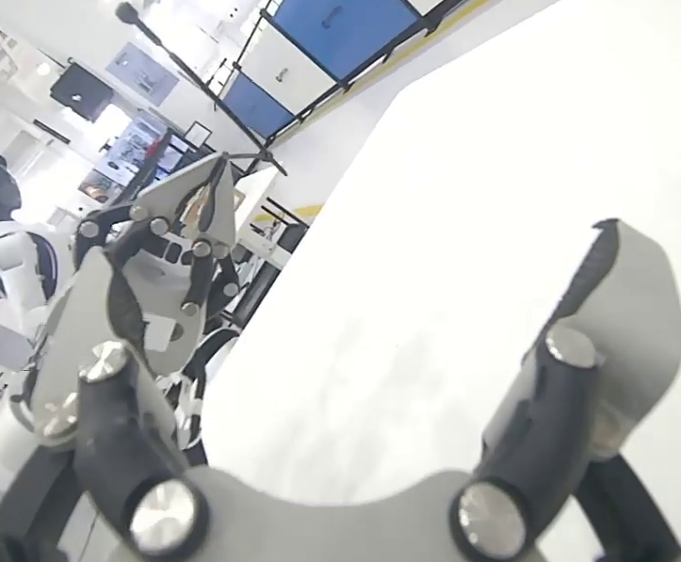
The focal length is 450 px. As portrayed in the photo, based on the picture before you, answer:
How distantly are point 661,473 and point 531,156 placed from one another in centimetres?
22.0

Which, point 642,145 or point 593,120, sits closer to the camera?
point 642,145

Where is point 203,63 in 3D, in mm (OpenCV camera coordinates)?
(-1864, -3067, 5575)

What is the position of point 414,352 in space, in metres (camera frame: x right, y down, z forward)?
(0.055, 0.047, 0.305)

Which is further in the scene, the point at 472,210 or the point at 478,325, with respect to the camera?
the point at 472,210

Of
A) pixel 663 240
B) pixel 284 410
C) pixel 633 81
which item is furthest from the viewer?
pixel 284 410

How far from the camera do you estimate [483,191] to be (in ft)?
1.101

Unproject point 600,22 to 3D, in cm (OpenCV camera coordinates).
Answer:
(21.8, -21.7, 32.6)

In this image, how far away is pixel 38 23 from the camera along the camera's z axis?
14.455ft

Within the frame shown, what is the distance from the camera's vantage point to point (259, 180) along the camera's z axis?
63.50 inches

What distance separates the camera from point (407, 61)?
2.721m

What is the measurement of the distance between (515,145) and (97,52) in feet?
19.317

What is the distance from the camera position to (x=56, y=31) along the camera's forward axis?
4.490 meters

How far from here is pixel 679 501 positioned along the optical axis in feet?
0.518

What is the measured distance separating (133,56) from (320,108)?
2613mm

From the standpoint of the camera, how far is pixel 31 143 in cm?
580.6

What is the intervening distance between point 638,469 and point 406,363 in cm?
15.2

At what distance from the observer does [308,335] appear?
1.463 feet

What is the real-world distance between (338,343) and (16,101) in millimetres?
7321

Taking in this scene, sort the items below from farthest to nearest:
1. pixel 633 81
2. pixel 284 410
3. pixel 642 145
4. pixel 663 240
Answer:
pixel 284 410, pixel 633 81, pixel 642 145, pixel 663 240

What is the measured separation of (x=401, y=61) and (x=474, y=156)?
289.8 cm

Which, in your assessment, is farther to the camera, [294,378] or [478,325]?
[294,378]

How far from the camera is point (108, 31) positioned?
4658 millimetres
